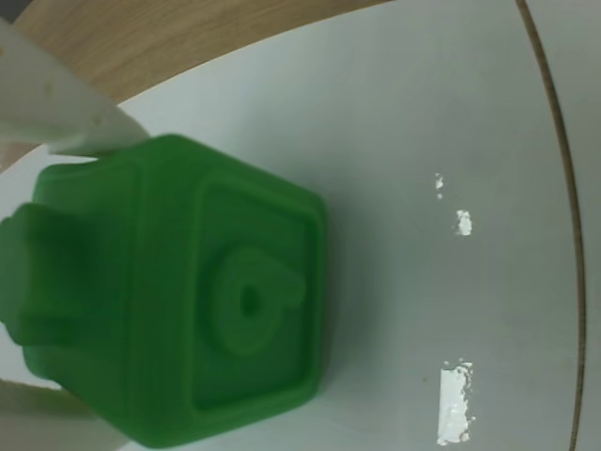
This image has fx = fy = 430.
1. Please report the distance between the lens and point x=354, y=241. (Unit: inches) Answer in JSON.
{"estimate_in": 10.4}
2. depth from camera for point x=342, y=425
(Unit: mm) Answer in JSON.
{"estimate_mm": 258}
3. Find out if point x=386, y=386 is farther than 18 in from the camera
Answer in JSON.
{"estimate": false}
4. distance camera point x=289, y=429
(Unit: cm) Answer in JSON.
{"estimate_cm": 27.7}
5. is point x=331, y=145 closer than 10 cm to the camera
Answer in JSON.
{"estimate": false}
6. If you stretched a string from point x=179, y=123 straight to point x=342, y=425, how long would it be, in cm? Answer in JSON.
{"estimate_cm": 26.9}
